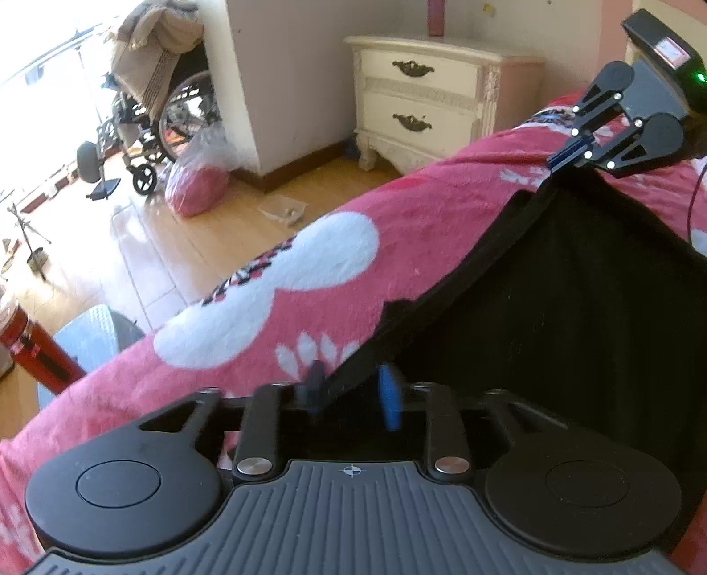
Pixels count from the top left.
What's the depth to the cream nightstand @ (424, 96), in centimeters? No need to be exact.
I'd say 87 centimeters.

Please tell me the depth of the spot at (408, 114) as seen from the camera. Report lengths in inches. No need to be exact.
The spot at (408, 114) sits about 38 inches away.

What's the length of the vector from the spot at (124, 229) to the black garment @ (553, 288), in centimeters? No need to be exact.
It comes to 156 centimeters.

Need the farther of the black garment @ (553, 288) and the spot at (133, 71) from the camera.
The spot at (133, 71) is more distant.

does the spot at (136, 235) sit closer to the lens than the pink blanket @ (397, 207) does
Nope.

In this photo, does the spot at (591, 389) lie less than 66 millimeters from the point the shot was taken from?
Nope.

